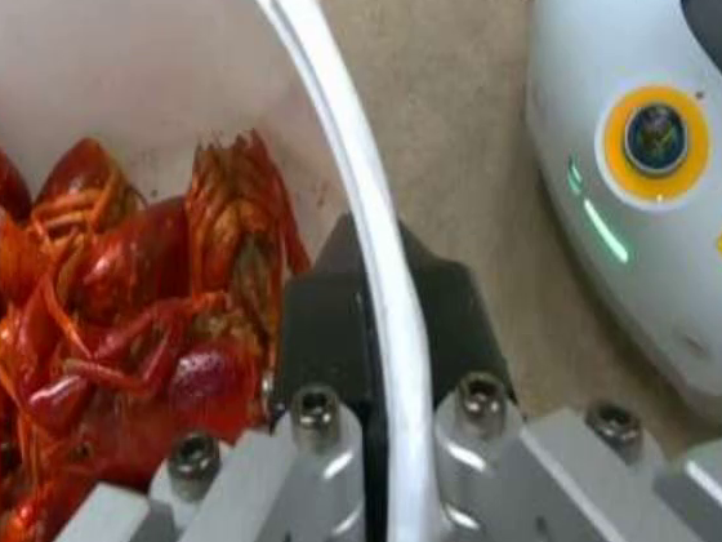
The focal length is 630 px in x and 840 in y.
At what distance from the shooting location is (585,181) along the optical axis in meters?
0.623

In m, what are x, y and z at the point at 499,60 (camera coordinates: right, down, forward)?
(0.197, -0.227, 0.902)

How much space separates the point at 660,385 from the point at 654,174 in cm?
25.5

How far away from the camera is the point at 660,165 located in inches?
22.32

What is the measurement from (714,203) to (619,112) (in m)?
0.098

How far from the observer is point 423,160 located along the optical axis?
90.2 centimetres

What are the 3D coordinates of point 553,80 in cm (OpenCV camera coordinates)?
(19.6, -14.7, 64.9)

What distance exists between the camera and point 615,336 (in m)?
0.775

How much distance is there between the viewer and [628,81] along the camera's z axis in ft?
1.935

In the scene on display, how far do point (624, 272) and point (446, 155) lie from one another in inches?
12.77

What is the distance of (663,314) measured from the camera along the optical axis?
1.986 ft

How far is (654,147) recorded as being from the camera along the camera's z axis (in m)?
0.570

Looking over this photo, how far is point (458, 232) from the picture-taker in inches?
33.96

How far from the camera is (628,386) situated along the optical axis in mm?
759

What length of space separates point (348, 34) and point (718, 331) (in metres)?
0.613

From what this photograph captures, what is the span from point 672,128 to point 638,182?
0.045 metres

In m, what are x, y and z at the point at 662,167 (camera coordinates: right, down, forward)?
(0.262, -0.069, 0.566)

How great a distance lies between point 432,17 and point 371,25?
0.096m
